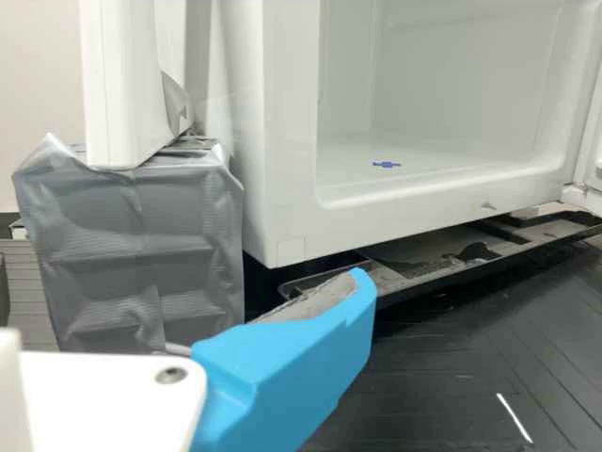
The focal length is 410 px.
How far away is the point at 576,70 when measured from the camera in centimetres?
34.9

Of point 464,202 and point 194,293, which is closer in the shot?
point 194,293

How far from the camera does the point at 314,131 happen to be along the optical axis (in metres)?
0.23

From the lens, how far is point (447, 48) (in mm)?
457

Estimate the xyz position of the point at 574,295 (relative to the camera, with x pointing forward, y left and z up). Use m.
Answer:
(0.290, -0.188, -0.049)

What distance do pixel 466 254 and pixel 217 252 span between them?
19.1 cm

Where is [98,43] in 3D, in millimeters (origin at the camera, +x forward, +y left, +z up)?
(164, 81, 72)

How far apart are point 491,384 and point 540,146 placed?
0.868ft

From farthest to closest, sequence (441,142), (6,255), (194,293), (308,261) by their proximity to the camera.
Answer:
1. (441,142)
2. (6,255)
3. (308,261)
4. (194,293)

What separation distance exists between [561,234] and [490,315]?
5.05 inches

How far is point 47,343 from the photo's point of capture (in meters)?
0.24

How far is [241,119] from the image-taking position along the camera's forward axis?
233 millimetres

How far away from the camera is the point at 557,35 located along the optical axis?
0.36 m

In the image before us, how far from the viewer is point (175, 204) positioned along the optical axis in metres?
0.18

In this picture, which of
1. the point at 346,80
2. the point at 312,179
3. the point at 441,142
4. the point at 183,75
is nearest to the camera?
the point at 312,179

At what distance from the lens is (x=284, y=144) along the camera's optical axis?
0.22 m

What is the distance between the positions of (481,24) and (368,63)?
161 millimetres

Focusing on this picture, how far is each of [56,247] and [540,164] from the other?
38.2cm

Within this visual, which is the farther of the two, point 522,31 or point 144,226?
point 522,31

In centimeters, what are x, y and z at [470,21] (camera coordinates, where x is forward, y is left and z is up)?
(42.9, -17.2, 21.1)

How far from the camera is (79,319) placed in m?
0.19

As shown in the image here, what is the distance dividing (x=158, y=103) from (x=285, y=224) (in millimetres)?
91

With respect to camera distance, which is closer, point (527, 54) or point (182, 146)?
point (182, 146)
